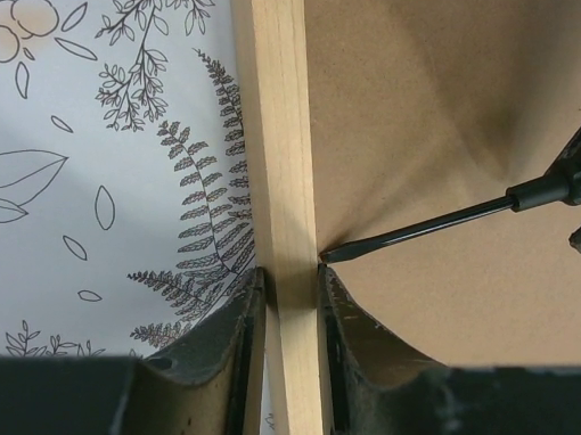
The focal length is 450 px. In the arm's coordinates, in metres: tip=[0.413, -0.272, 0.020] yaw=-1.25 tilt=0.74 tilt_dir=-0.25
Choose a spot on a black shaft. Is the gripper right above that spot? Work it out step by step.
Black shaft: at (350, 251)
Where the gripper would land: (291, 279)
Offset right in the image ≈ 0.023 m
Offset up in the image ≈ 0.006 m
Image right, in the arm's axes = (cos(yaw), sin(yaw)) = (cos(-1.25), sin(-1.25)) = (0.315, -0.949)
Image up, in the arm's axes = (-sin(yaw), cos(yaw)) = (0.949, 0.315)
Move = offset right × image right + offset up × image up = 0.023 × (0.315, -0.949) + 0.006 × (0.949, 0.315) = (0.013, -0.020) m
New position = tip + move = (0.413, -0.272) + (0.013, -0.020) = (0.426, -0.292) m
Length of the move = √(0.013² + (-0.020)²) = 0.024 m
Lined up (within 0.02 m)? 0.024 ≥ 0.02, so no
